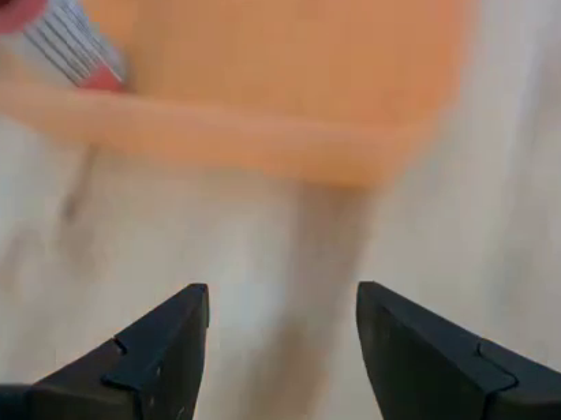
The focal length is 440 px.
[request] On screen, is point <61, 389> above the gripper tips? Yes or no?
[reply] no
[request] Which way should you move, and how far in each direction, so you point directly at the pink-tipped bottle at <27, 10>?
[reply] left 79 millimeters / up 73 millimeters
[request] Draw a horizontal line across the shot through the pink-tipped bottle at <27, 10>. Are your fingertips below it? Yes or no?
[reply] yes
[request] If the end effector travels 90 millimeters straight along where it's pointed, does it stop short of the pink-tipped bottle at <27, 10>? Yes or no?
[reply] no
